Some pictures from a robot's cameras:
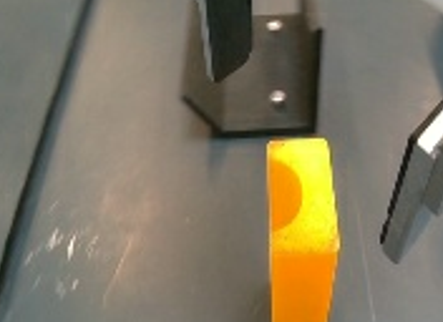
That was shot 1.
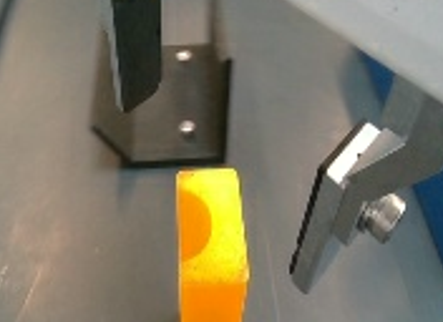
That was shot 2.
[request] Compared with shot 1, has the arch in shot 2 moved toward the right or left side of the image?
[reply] Left.
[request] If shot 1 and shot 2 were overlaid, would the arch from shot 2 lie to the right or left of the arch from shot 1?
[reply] Left.
